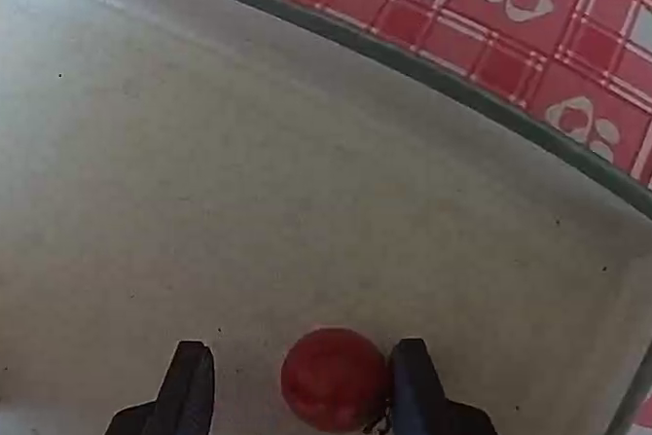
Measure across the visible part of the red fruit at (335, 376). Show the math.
Real span: about 2.2 cm
Endpoints: (335, 327), (335, 433)
Span in the image = 433 - 327 = 106 px
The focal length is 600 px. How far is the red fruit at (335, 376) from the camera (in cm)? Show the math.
Distance = focal length * real span / span in the image = 600 * 2.2 / 106 = 12.5 cm
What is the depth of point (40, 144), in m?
0.155
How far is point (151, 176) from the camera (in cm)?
14.7
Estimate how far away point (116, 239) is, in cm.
14.6
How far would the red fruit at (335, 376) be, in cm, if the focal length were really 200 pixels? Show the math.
Distance = focal length * real span / span in the image = 200 * 2.2 / 106 = 4.2 cm
